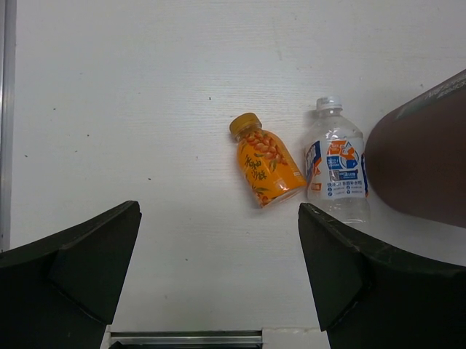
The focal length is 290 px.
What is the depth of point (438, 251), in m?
0.396
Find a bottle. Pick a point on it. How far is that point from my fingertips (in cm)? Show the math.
Where the fingertips would meet: pixel (217, 209), depth ≈ 14.9 cm
Bottle: pixel (274, 177), depth ≈ 32.3 cm
Forward = object depth − fingertip depth = 32.3 − 14.9 = 17.4 cm
Right of the fingertips ≈ 5.8 cm
Down from the fingertips ≈ -1.6 cm
Distance = √(forward² + right² + down²) = √(17.4² + 5.8² + (-1.6)²) = 18.4 cm
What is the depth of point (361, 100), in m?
0.401
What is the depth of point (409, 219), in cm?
39.7
